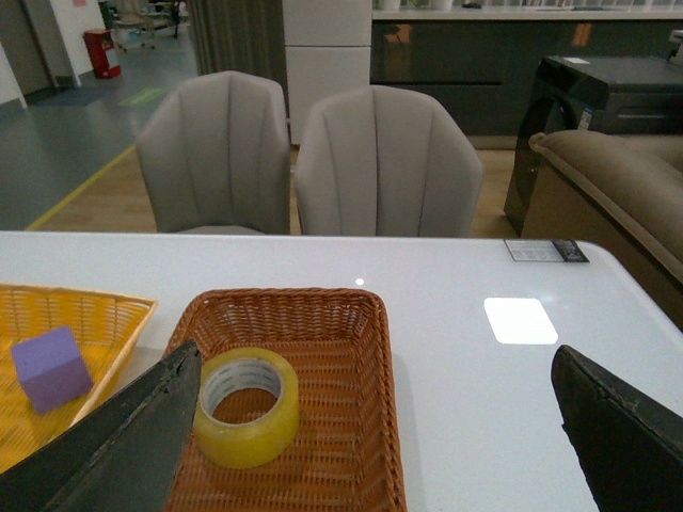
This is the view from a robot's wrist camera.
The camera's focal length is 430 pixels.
Query: Do you think the surface at [221, 376] or the surface at [90, 290] is closer to the camera?
Result: The surface at [221, 376].
Query: Which is nearer to the camera, would you say: the surface at [654, 309] or the surface at [329, 325]?
Result: The surface at [329, 325].
Query: Work out how far the surface at [654, 309] is from the surface at [345, 161].
Result: 677 mm.
Query: Can you tell me which is farther away, the surface at [94, 459] or the surface at [345, 161]?
Result: The surface at [345, 161].
Query: What's the z-distance of the surface at [4, 385] from the camera?
Result: 490 mm.
Query: Not the pixel distance, the real one: how far is the surface at [94, 459] from the surface at [221, 376]?
Result: 412 mm.
